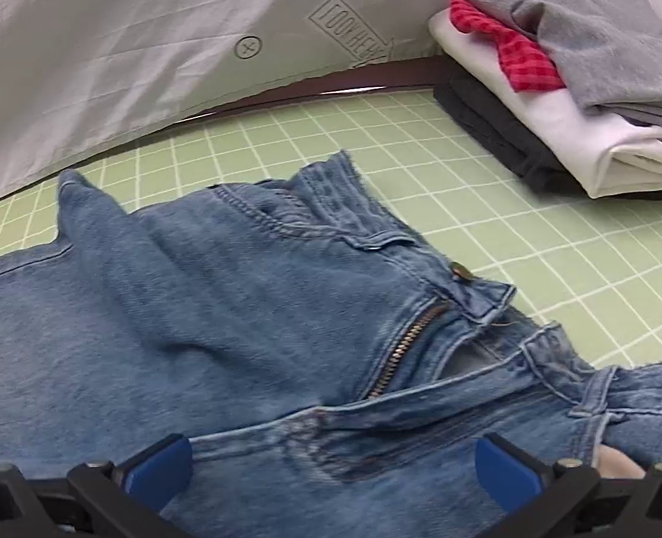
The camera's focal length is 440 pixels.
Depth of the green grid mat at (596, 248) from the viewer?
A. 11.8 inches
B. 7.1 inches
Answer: A. 11.8 inches
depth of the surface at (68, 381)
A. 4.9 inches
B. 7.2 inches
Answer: B. 7.2 inches
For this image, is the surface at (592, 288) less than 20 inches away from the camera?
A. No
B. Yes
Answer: B. Yes
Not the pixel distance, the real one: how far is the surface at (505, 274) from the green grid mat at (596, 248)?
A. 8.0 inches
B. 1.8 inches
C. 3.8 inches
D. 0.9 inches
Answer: C. 3.8 inches
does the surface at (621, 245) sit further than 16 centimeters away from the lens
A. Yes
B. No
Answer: A. Yes
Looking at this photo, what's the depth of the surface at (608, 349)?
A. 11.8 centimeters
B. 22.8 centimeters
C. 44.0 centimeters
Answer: B. 22.8 centimeters
